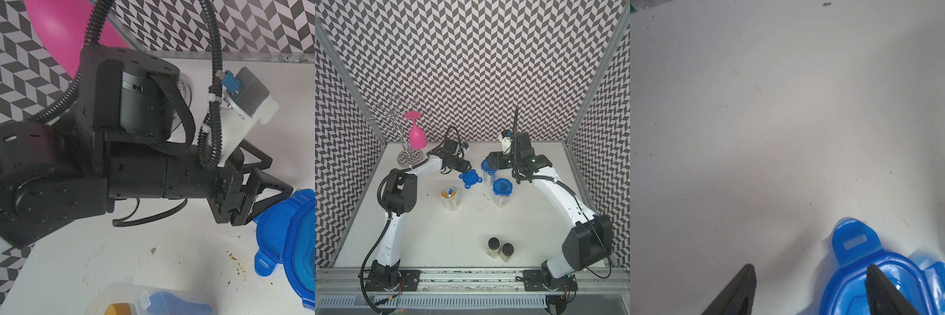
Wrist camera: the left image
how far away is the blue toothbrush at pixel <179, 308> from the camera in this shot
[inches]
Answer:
roughly 12.2 in
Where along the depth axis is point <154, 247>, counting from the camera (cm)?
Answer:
roughly 47.3 cm
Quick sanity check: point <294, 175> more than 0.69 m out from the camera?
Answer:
no
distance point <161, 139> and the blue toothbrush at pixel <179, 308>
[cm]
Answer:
roughly 18.1 cm
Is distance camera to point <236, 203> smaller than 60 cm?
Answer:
yes
